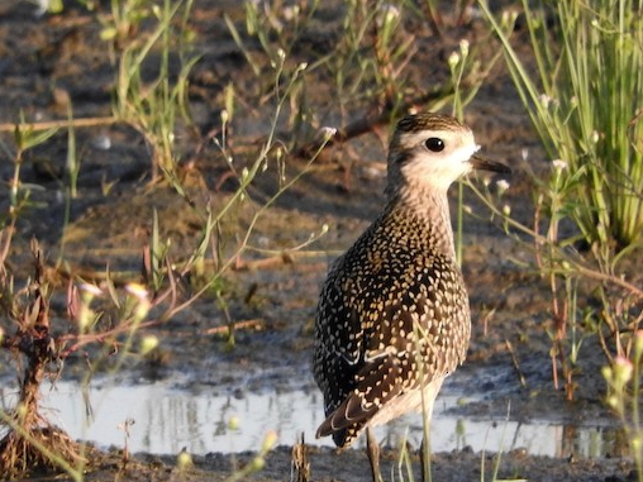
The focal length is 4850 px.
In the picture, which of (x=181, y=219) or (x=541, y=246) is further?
(x=181, y=219)

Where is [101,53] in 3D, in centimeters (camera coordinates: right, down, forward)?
(-107, -91, 2360)

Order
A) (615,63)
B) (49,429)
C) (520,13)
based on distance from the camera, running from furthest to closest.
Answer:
(520,13)
(615,63)
(49,429)

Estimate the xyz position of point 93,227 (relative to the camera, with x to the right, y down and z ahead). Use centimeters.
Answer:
(-93, -6, 1978)

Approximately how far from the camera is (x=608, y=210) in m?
18.4

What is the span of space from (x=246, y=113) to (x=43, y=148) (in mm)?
1056

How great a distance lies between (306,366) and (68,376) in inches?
34.4

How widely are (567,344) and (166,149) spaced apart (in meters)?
2.66

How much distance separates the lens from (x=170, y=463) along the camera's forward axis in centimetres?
1529

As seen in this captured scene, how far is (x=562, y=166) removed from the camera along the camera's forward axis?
1619cm

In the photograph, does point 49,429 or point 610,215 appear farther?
point 610,215

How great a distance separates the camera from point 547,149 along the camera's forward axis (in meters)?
18.5

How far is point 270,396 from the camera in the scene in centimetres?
1718

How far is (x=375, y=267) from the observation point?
1482 cm

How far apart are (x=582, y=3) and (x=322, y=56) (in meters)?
9.03

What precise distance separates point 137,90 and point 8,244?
6.15 meters

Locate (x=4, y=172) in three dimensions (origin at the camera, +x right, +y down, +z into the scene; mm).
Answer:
(-1396, -301, 21376)

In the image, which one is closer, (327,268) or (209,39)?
(327,268)

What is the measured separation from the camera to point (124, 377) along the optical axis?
696 inches

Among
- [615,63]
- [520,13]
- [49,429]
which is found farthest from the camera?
[520,13]

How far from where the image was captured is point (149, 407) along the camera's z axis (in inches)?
667

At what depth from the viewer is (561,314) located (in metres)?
16.7

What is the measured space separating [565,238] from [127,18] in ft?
11.8
